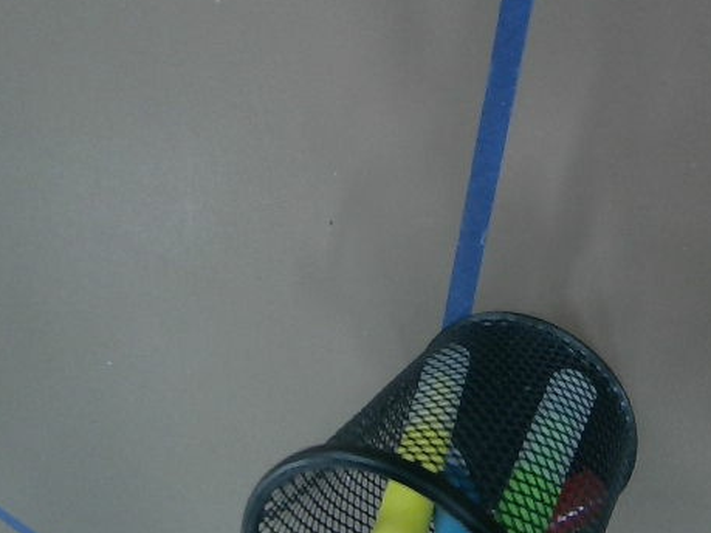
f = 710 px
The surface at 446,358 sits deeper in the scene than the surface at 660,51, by 3.3 cm.
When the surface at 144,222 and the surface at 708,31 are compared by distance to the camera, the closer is the surface at 708,31.
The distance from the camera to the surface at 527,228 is 23.0 cm.
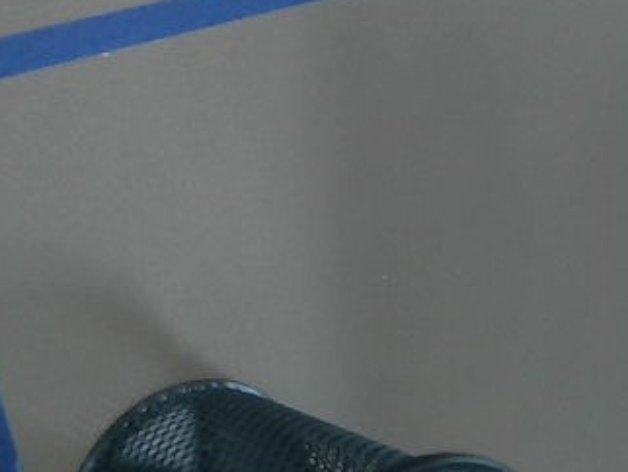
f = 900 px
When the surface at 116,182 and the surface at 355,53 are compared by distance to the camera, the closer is the surface at 116,182.
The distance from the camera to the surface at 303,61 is 27.2 cm.
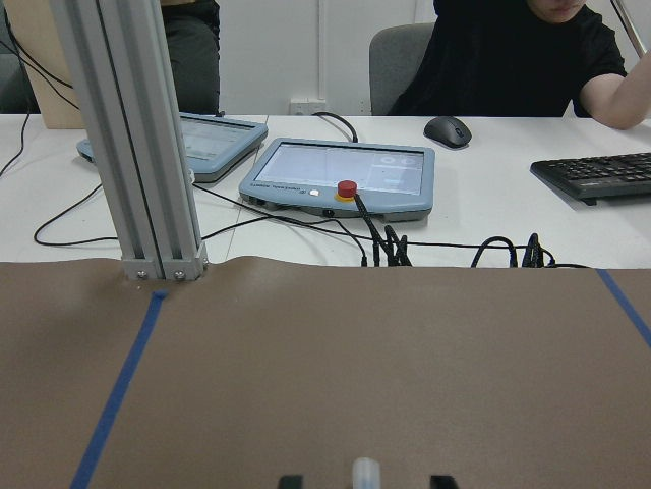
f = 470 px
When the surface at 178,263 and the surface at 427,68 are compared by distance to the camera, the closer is the surface at 178,263.
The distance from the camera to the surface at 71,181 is 82.9 cm.
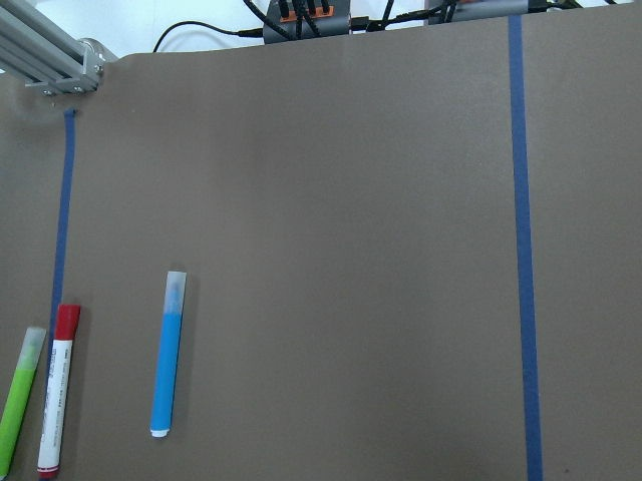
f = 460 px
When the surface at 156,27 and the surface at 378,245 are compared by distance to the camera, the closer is the surface at 378,245.
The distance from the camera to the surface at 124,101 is 43.6 cm.
